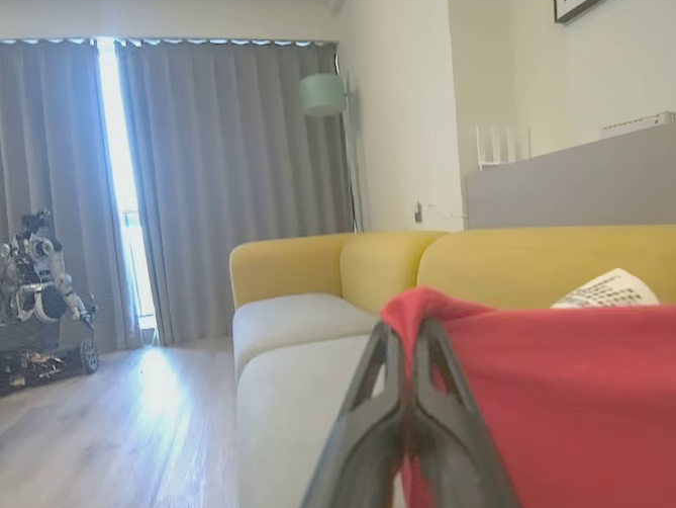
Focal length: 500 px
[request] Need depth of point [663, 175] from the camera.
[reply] about 38.8 in
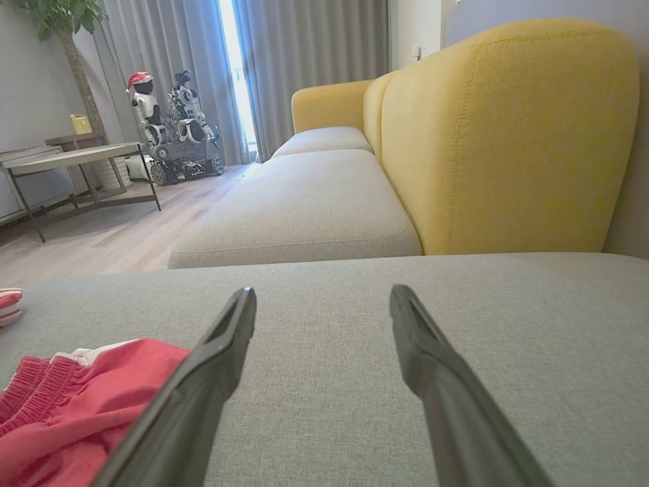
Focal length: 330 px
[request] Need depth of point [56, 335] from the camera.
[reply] about 14.9 in
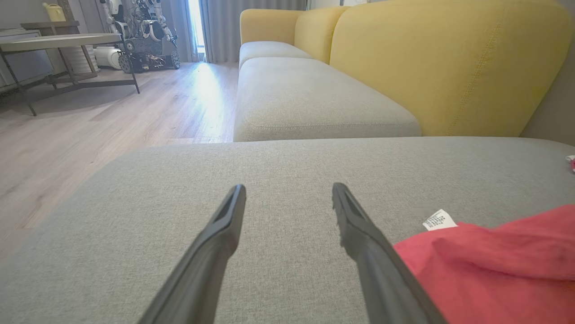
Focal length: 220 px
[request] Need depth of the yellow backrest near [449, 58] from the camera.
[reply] about 23.8 in
